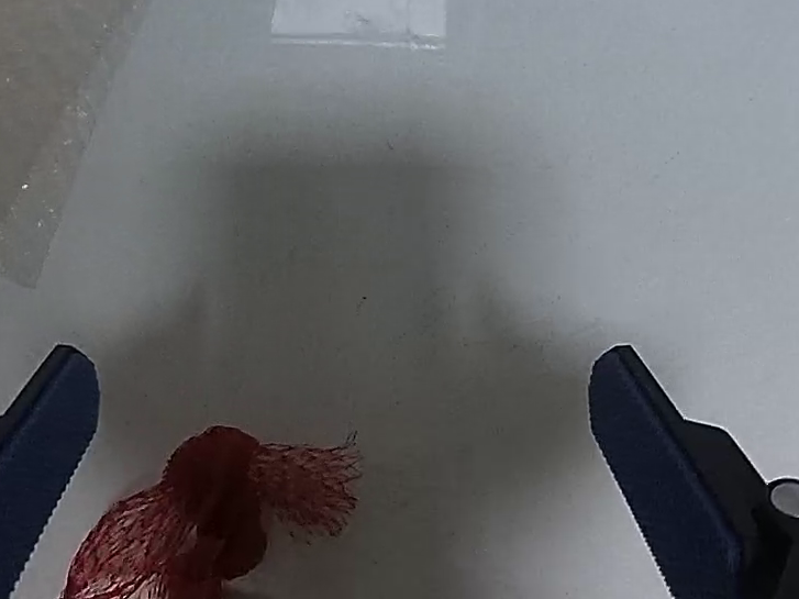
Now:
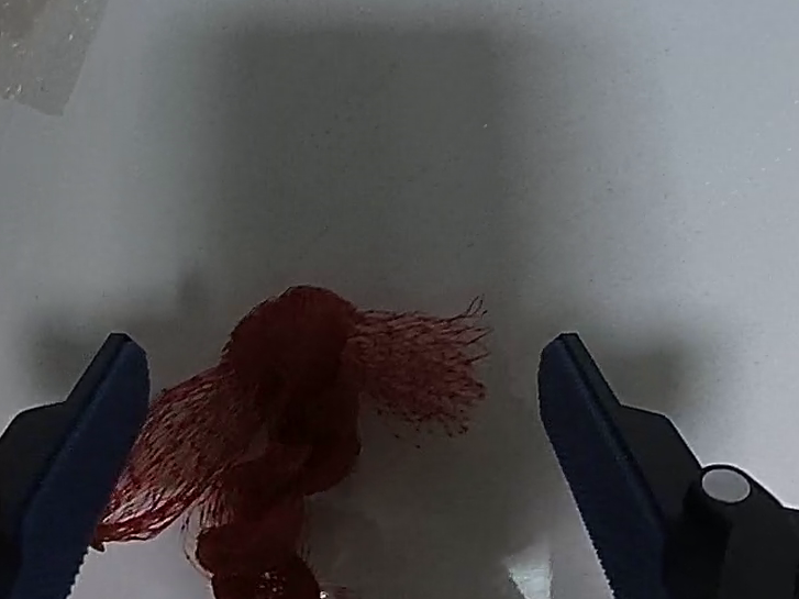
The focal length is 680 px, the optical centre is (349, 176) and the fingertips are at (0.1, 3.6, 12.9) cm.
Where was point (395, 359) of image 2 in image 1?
[287, 479]
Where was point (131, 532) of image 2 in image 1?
out of view
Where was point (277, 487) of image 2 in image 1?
[203, 571]
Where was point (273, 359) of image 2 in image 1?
[198, 478]
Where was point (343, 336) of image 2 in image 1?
[248, 463]
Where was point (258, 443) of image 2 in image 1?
[190, 540]
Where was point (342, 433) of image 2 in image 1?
[249, 531]
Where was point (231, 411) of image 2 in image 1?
[170, 518]
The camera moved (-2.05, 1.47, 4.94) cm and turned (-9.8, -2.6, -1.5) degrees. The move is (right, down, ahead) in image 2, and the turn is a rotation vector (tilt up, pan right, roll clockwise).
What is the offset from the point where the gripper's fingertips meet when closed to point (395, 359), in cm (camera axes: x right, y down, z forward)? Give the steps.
Match in image 1: (287, 479)
Lens distortion: too large to triangulate
Depth ≈ 13.5 cm
Right of the camera = (x − centre x) × depth / focal length = (395 − 349) × 13.5 / 680 = 0.9 cm
Down from the camera = (y − centre y) × depth / focal length = (359 − 176) × 13.5 / 680 = 3.6 cm
From the fingertips = (right, down, depth) − fingertips = (0.9, 3.6, 13.5) − (0.1, 3.6, 12.9) = (0.8, 0.0, 0.6) cm
Between the fingers? maybe
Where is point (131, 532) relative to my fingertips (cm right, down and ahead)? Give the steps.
Match in image 1: out of view, so can't triangulate
Depth ≈ 12.0 cm
Right of the camera ≈ -4.5 cm
Down from the camera ≈ 7.3 cm
From the fingertips = (right, down, depth) − fingertips = (-4.5, 7.3, 12.0) − (0.1, 3.6, 12.9) = (-4.6, 3.7, -0.9) cm
Between the fingers? no
